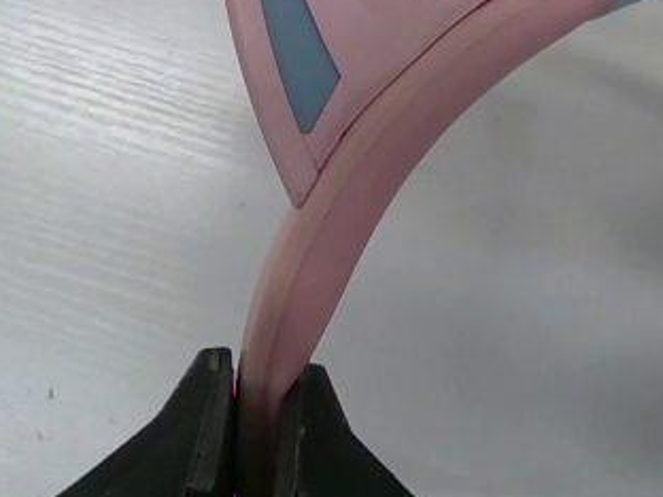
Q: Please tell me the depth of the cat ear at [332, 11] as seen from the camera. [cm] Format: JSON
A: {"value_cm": 12.1}
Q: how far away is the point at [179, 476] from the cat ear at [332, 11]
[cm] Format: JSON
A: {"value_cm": 6.9}
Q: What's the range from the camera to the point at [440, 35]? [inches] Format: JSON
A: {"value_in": 4.8}
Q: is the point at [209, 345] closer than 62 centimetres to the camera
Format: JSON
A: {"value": true}
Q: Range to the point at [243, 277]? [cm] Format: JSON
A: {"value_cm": 33.5}
